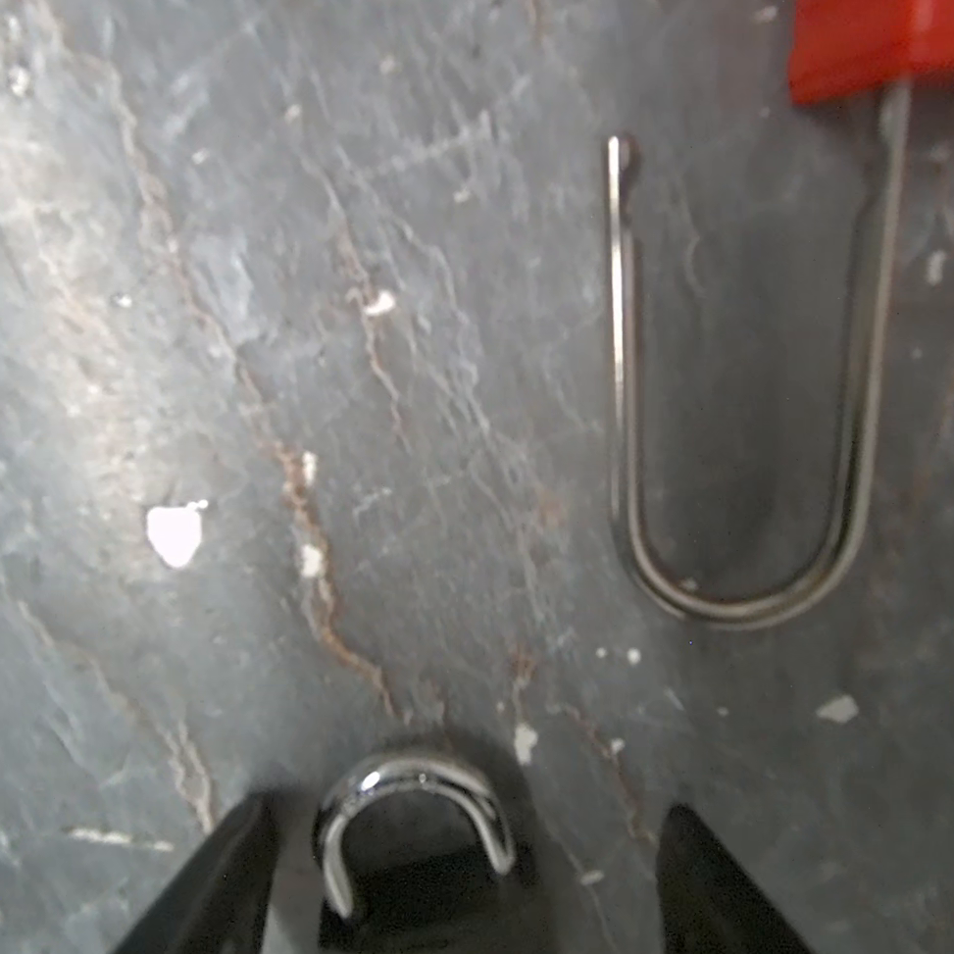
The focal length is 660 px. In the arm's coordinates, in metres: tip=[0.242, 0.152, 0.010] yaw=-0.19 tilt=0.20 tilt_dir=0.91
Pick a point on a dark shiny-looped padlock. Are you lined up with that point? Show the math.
Dark shiny-looped padlock: at (439, 929)
Spot straight below the gripper: (456, 826)
Gap right in the image ≈ -0.003 m
Gap up in the image ≈ -0.011 m
Image right, in the arm's axes = (cos(yaw), sin(yaw)) = (cos(-0.19), sin(-0.19)) = (0.982, -0.189)
Image up, in the arm's axes = (-sin(yaw), cos(yaw)) = (0.189, 0.982)
Move = gap right × image right + gap up × image up = -0.003 × (0.982, -0.189) + (-0.011) × (0.189, 0.982) = (-0.005, -0.010) m
Target = tip + move = (0.242, 0.152) + (-0.005, -0.010) = (0.237, 0.142) m
Distance to move = √((-0.005)² + (-0.010)²) = 0.011 m
Lined up (within 0.02 m)? 0.011 < 0.02, so yes
